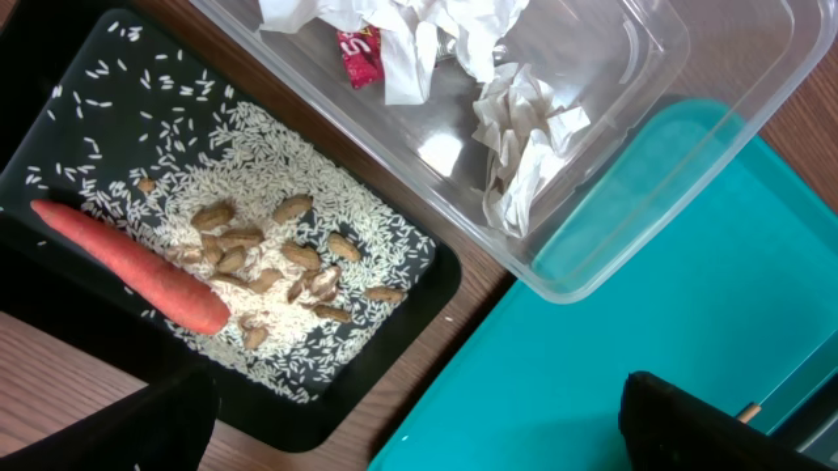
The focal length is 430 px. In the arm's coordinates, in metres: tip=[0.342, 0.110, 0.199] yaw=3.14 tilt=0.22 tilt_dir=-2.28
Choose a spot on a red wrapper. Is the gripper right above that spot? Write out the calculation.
Red wrapper: at (359, 43)
Spot straight below the gripper: (375, 201)
Offset right in the picture: about -0.008 m
Offset up in the picture: about 0.093 m
Picture right, in the arm's axes = (cos(yaw), sin(yaw)) = (cos(3.14), sin(3.14)) = (-1.000, 0.002)
Picture up, in the arm's axes = (-sin(yaw), cos(yaw)) = (-0.002, -1.000)
Move = offset right * picture right + offset up * picture up = -0.008 * (-1.000, 0.002) + 0.093 * (-0.002, -1.000) = (0.008, -0.093) m
Goal = tip + move = (0.342, 0.110) + (0.008, -0.093) = (0.350, 0.017) m
Length of the move = sqrt(0.008^2 + (-0.093)^2) = 0.093 m
Lined up (within 0.02 m)? 0.093 >= 0.02, so no
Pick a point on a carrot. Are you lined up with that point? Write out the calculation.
Carrot: at (170, 288)
Spot straight below the gripper: (375, 201)
Offset right in the picture: about -0.131 m
Offset up in the picture: about -0.050 m
Picture right, in the arm's axes = (cos(yaw), sin(yaw)) = (cos(3.14), sin(3.14)) = (-1.000, 0.002)
Picture up, in the arm's axes = (-sin(yaw), cos(yaw)) = (-0.002, -1.000)
Move = offset right * picture right + offset up * picture up = -0.131 * (-1.000, 0.002) + (-0.050) * (-0.002, -1.000) = (0.131, 0.050) m
Goal = tip + move = (0.342, 0.110) + (0.131, 0.050) = (0.473, 0.160) m
Length of the move = sqrt(0.131^2 + 0.050^2) = 0.140 m
Lined up (within 0.02 m)? 0.140 >= 0.02, so no
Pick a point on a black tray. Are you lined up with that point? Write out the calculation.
Black tray: at (80, 309)
Spot straight below the gripper: (375, 201)
Offset right in the picture: about -0.192 m
Offset up in the picture: about -0.065 m
Picture right, in the arm's axes = (cos(yaw), sin(yaw)) = (cos(3.14), sin(3.14)) = (-1.000, 0.002)
Picture up, in the arm's axes = (-sin(yaw), cos(yaw)) = (-0.002, -1.000)
Move = offset right * picture right + offset up * picture up = -0.192 * (-1.000, 0.002) + (-0.065) * (-0.002, -1.000) = (0.192, 0.065) m
Goal = tip + move = (0.342, 0.110) + (0.192, 0.065) = (0.534, 0.175) m
Length of the move = sqrt(0.192^2 + 0.065^2) = 0.203 m
Lined up (within 0.02 m)? 0.203 >= 0.02, so no
